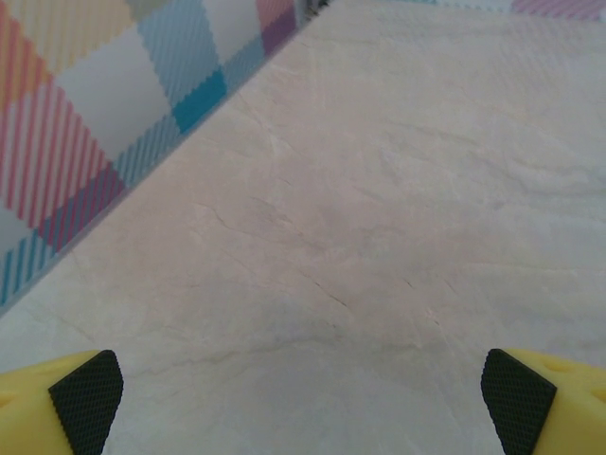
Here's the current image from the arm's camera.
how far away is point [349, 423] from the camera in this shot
Roughly 18 centimeters from the viewpoint.
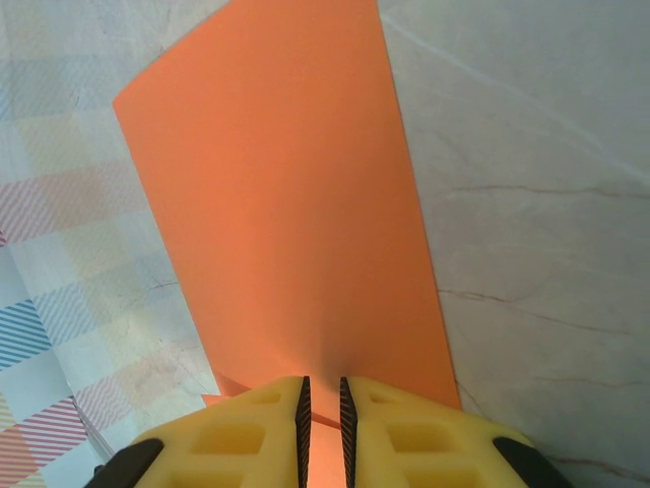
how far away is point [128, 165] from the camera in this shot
Roughly 14 centimeters from the viewpoint.
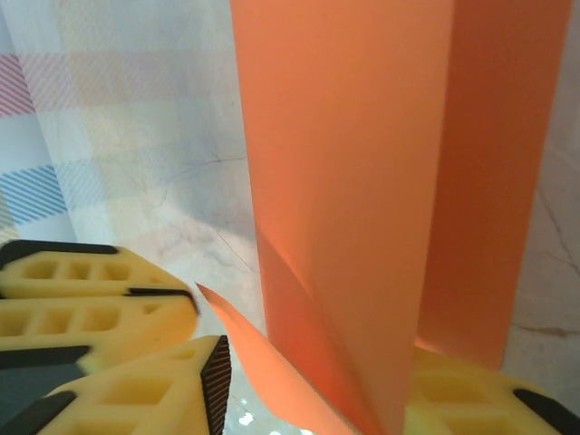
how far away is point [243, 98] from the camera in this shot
Roughly 13 centimeters from the viewpoint.
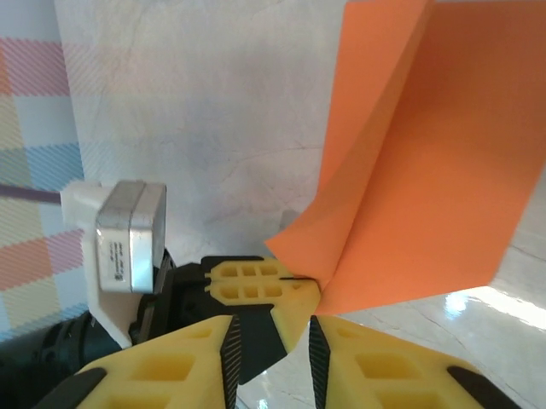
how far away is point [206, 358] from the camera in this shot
Roughly 7 centimeters from the viewpoint.
